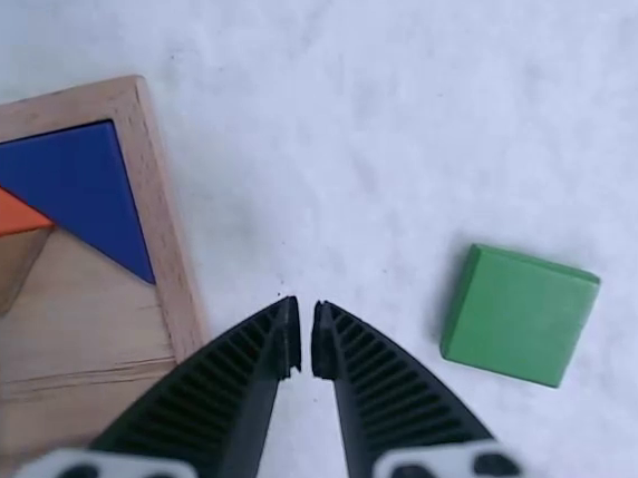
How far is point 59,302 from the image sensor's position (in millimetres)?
160

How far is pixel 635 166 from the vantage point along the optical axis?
14.1cm

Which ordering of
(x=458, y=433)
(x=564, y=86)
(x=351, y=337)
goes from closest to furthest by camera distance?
(x=458, y=433)
(x=351, y=337)
(x=564, y=86)

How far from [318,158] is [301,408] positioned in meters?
0.081

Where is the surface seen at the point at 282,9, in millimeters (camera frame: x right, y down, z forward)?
(-10, -62, 137)

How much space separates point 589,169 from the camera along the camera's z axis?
0.465 feet

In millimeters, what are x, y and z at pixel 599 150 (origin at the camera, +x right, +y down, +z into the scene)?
(78, -25, 140)

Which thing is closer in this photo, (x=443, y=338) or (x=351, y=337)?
(x=351, y=337)

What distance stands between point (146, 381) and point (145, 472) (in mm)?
100

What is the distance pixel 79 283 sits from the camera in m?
0.158

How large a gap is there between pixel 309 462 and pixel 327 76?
125 mm

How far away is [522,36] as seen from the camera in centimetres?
13.5

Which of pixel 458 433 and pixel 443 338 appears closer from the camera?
pixel 458 433

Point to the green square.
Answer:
(521, 318)

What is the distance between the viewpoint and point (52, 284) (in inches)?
6.24

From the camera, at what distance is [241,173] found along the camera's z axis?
148 mm

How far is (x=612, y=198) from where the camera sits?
0.469 feet

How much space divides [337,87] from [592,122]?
0.233ft
